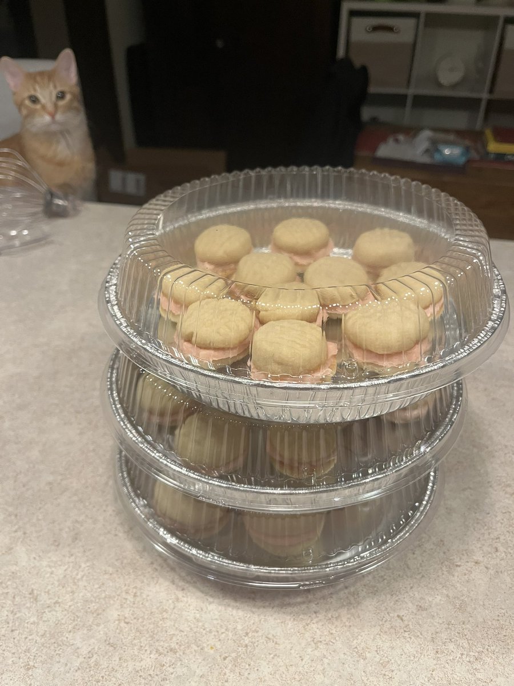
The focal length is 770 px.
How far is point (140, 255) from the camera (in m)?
0.521
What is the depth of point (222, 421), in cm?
49.6
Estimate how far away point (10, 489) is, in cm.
57.0
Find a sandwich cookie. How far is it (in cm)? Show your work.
Pixel: (292, 353)
Endpoints: (251, 349), (335, 358)
Apparent span = √((335 - 251)² + (358 - 349)²) = 84 px
Real span ≈ 5.1 cm
Depth = focal length · real span / apparent span = 770 · 5.1 / 84 = 46.7 cm
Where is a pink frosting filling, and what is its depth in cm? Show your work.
Pixel: (304, 377)
Endpoints: (252, 378), (334, 363)
Apparent span = √((334 - 252)² + (378 - 363)²) = 83 px
Real span ≈ 5.1 cm
Depth = focal length · real span / apparent span = 770 · 5.1 / 83 = 47.3 cm
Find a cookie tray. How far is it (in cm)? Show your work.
Pixel: (296, 393)
Endpoints: (115, 343), (493, 352)
Apparent span = √((493 - 115)² + (352 - 343)²) = 378 px
Real span ≈ 22.8 cm
Depth = focal length · real span / apparent span = 770 · 22.8 / 378 = 46.4 cm
